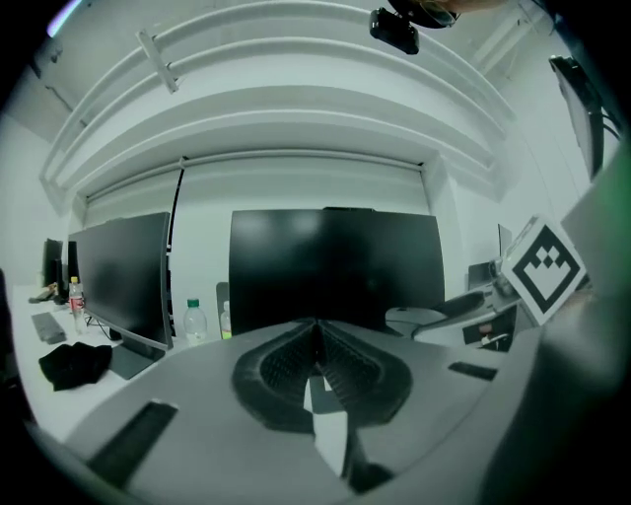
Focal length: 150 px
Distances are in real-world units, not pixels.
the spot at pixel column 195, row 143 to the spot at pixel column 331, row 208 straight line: 38 inches.
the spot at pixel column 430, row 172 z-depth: 34 inches.
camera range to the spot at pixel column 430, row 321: 6 inches.
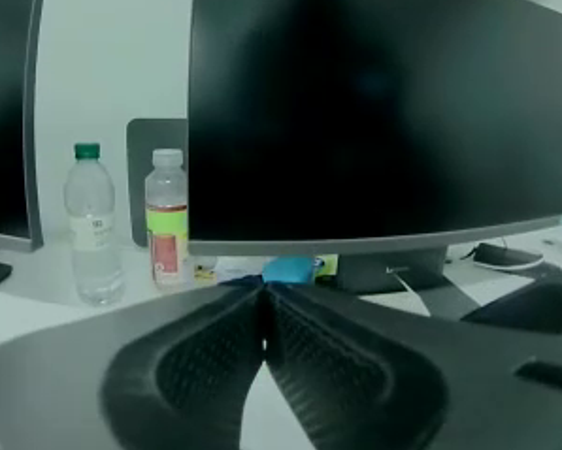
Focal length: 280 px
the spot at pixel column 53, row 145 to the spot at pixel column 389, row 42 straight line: 33 inches.
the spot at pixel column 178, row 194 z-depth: 14 inches.
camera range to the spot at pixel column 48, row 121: 24 inches.
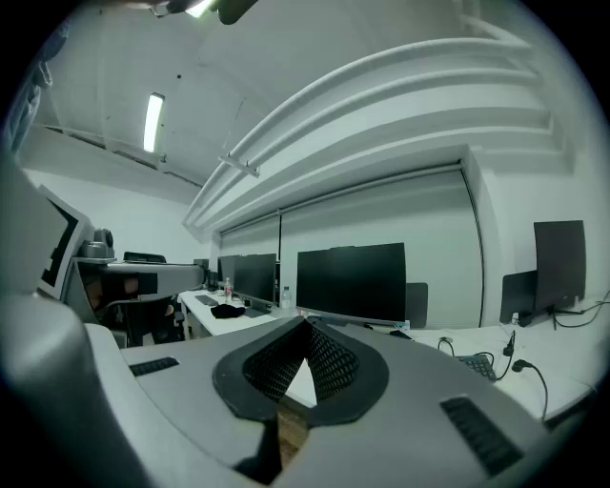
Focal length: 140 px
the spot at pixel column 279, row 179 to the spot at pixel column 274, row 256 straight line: 35 inches.
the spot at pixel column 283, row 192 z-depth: 53 inches.
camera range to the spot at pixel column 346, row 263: 25 inches.
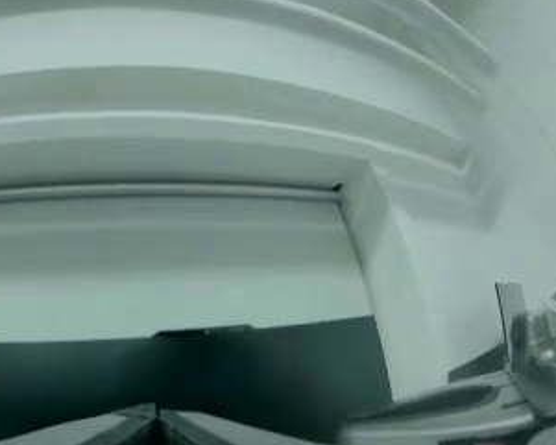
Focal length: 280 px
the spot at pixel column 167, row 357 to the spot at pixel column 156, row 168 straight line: 29 inches.
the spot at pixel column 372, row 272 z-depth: 44 inches.
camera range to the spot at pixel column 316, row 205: 48 inches.
